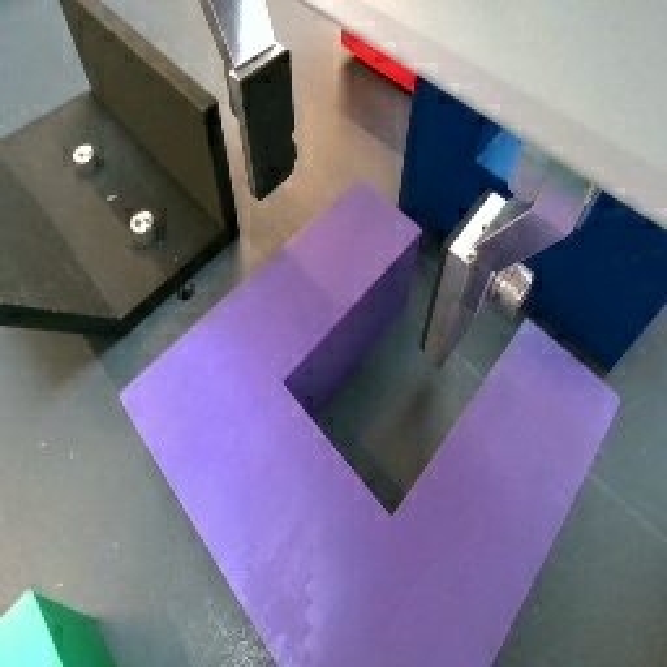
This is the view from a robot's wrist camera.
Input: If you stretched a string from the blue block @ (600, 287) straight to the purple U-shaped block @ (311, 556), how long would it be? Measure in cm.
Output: 11.9 centimeters
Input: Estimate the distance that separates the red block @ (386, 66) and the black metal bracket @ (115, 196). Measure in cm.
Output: 15.4 centimeters
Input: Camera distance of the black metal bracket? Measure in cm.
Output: 18.2 centimeters
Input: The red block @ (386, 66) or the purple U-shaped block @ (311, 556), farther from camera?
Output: The red block
